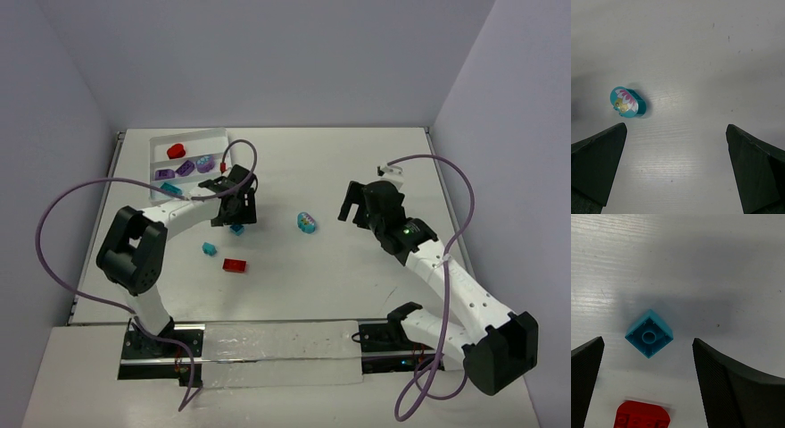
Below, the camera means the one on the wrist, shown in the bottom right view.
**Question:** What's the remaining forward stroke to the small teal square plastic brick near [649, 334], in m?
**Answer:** I'd say 0.016 meters.

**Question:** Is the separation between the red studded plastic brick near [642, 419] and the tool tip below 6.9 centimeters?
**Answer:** no

